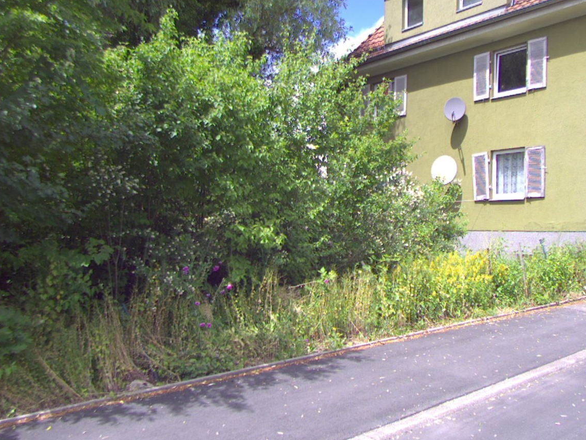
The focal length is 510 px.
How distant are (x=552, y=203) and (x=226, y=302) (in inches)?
398

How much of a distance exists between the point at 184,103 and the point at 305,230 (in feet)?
9.12

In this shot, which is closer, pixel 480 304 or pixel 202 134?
pixel 202 134

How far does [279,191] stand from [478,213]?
9.29m

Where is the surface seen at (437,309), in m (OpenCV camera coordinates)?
(2.18, 1.30, 7.69)

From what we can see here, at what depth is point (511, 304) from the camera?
8942 mm

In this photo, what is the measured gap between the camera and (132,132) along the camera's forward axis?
5.51 meters

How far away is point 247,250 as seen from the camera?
23.1 feet

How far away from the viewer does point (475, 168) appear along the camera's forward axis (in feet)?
47.9

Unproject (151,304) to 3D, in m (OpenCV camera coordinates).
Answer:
(-1.60, 0.91, 5.74)

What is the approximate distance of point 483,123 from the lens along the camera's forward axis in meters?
14.5

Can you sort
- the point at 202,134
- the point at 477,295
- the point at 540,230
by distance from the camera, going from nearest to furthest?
the point at 202,134 → the point at 477,295 → the point at 540,230

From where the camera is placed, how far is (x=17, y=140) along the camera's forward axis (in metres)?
4.46

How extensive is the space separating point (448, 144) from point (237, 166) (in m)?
10.4

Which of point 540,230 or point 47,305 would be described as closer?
point 47,305

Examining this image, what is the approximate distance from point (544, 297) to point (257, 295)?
19.6 ft

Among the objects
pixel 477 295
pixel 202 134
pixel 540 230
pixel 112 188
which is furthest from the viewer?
pixel 540 230

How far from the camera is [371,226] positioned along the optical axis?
818 centimetres

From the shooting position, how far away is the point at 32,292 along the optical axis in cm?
487

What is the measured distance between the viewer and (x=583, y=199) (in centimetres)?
1248

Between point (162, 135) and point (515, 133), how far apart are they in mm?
11012

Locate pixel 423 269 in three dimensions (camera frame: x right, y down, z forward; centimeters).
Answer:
(205, 75, 801)

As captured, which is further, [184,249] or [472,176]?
[472,176]
